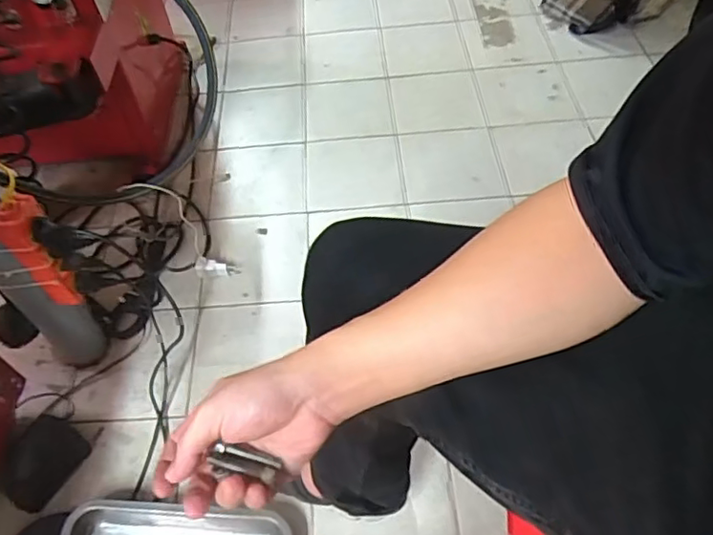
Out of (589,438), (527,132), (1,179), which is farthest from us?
(527,132)

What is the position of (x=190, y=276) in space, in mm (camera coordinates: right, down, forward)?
(-311, 16, 1087)

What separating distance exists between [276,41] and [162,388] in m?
0.997

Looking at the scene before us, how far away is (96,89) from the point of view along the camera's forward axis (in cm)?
95.5

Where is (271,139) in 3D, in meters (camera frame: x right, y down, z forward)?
(-0.196, -0.297, 1.327)

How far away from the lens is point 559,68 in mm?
1431

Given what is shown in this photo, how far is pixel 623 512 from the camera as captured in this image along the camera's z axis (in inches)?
14.05

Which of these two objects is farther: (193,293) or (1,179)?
(193,293)

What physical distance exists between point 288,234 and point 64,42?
1.775 ft

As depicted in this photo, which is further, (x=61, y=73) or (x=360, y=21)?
(x=360, y=21)

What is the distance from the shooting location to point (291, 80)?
1446 mm

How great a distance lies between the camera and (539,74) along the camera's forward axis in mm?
1421

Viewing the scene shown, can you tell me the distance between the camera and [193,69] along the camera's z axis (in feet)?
4.899

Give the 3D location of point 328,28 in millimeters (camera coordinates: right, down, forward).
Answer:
(-79, -661, 1581)

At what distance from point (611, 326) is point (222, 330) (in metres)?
0.778

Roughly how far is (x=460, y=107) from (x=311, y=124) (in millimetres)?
347

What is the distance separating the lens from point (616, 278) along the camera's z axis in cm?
36.0

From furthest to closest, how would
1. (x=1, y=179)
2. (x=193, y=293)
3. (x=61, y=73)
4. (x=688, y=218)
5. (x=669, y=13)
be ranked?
(x=669, y=13) > (x=193, y=293) > (x=61, y=73) > (x=1, y=179) > (x=688, y=218)

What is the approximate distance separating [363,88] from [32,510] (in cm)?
109.5

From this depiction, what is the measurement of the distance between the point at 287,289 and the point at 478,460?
0.694 meters

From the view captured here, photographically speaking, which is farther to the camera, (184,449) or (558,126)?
(558,126)

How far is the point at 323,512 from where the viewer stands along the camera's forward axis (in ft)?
2.835

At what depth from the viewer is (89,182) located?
1309 mm
